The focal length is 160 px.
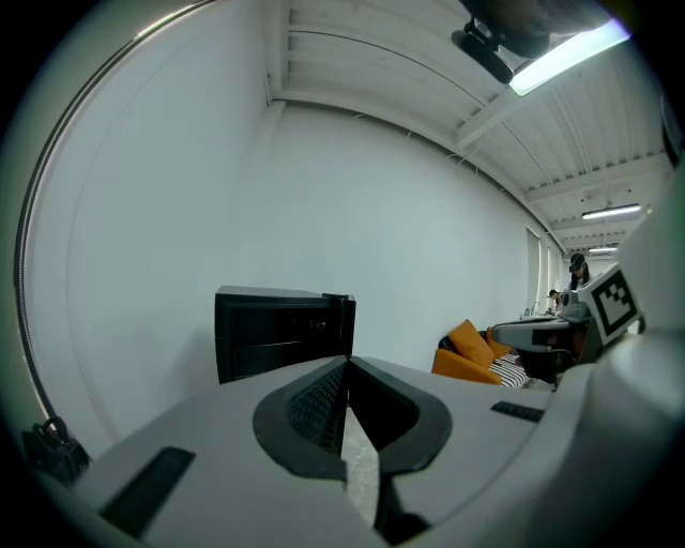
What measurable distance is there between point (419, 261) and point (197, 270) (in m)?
1.55

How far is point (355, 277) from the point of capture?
1.20m

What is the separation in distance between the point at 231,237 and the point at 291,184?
1.862 feet

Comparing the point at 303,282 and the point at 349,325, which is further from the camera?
the point at 303,282

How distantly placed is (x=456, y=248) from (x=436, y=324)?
790 mm

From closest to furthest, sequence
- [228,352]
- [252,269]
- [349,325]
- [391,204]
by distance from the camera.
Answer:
1. [228,352]
2. [349,325]
3. [252,269]
4. [391,204]

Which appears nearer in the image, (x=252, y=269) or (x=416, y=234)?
(x=252, y=269)

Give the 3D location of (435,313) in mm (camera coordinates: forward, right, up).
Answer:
(1378, 823, -378)

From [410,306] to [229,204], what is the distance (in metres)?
1.57

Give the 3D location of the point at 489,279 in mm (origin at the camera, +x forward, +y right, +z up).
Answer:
(1607, 1754, -89)

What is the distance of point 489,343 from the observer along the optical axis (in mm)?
1331

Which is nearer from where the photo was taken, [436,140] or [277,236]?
[277,236]

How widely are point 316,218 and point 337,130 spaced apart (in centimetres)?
90.8

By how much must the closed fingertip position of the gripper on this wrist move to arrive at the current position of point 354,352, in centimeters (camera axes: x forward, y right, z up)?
(106.9, 5.3, -57.0)

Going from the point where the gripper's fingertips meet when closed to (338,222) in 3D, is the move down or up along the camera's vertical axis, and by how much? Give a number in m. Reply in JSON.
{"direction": "up", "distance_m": 0.432}

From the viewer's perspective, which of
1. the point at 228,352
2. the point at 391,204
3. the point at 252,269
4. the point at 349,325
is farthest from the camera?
the point at 391,204

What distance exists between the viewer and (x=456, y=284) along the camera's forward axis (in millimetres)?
1448

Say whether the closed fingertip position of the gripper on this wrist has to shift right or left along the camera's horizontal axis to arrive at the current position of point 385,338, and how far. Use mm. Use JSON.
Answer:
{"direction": "right", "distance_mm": 311}

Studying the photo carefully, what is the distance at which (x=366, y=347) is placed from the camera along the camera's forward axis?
3.961ft

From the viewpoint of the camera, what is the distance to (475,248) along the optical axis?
153.5cm

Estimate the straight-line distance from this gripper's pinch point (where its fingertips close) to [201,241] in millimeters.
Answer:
945

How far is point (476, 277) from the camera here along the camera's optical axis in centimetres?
153.2

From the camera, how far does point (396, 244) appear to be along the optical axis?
4.236 feet

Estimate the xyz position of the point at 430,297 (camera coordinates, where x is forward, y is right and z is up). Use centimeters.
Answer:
(136.9, 76.4, -22.2)

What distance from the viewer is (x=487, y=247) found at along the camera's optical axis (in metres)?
1.60

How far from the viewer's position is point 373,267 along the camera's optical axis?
1238mm

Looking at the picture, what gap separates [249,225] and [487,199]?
8.923 ft
